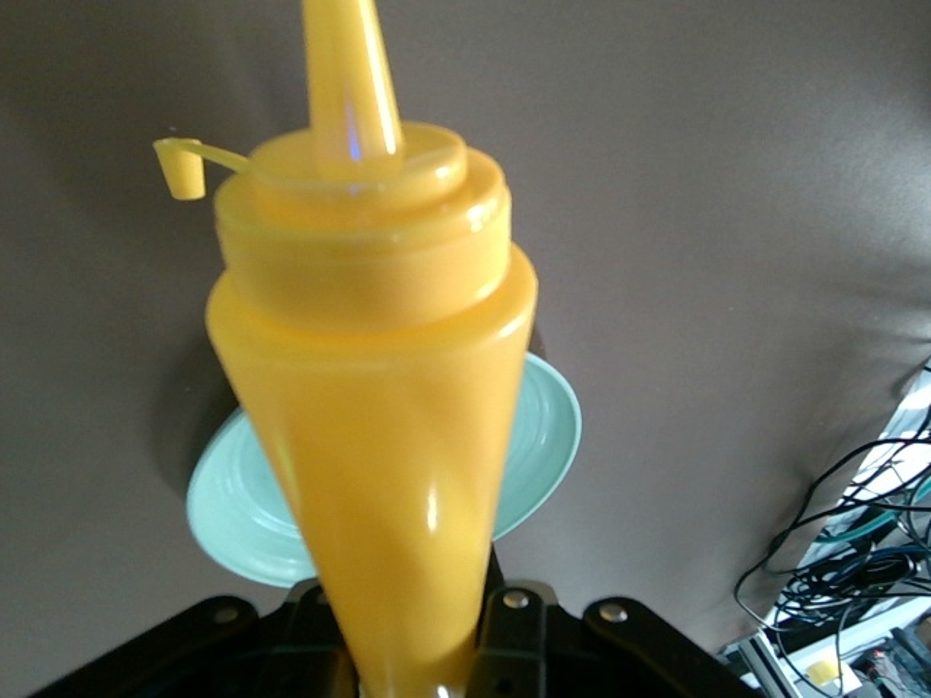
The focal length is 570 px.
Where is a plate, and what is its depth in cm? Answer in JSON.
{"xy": [243, 527], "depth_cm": 28.9}
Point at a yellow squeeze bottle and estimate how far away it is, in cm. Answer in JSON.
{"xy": [373, 298], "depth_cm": 6.1}
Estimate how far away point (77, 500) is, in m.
0.264
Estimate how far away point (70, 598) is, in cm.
30.9
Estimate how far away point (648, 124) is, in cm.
22.9
